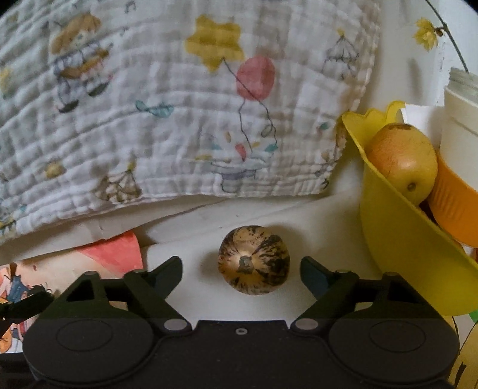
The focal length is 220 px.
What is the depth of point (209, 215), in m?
0.200
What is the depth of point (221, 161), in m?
0.136
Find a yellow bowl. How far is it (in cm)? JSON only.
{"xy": [405, 243], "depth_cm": 9.9}
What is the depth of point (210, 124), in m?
0.119
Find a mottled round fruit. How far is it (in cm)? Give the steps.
Pixel: (254, 259)
Opposite edges: (254, 225), (254, 294)
Apparent span = 294 - 225 = 69 px
Real span ≈ 4.7 cm
Depth = focal length * real span / apparent span = 220 * 4.7 / 69 = 15.0 cm
